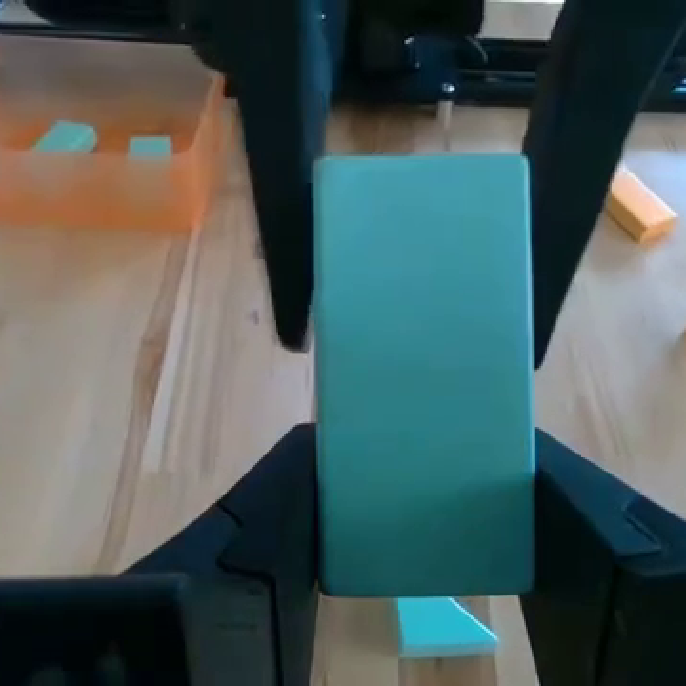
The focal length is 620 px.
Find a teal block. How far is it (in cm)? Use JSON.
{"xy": [423, 277], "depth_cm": 8.3}
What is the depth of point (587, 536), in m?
0.07
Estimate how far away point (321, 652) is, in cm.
27.4
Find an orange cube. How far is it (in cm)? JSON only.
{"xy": [639, 212], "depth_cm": 42.9}
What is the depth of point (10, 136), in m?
0.46
